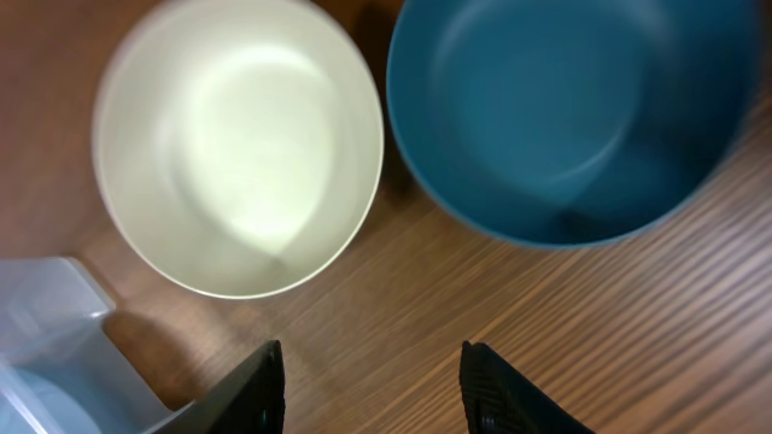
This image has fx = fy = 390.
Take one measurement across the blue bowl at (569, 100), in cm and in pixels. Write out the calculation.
Actual size ~ 19.1 cm
Edges: (392, 123), (740, 123)
Size in pixels = 740 - 392 = 348 px
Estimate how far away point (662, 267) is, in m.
0.263
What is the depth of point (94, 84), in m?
0.316
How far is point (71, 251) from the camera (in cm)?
32.5
